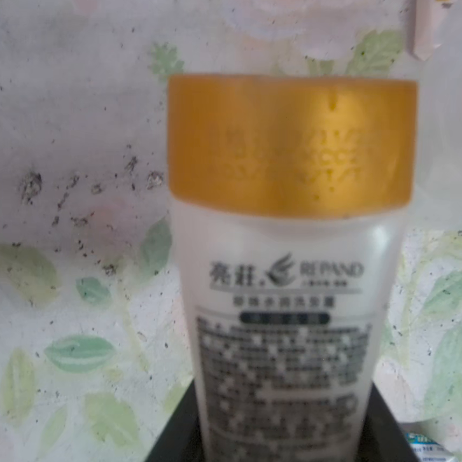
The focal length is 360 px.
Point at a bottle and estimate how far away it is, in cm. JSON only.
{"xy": [289, 152], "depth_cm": 5.4}
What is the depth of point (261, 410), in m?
0.063
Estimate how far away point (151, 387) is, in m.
0.210
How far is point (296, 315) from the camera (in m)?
0.058
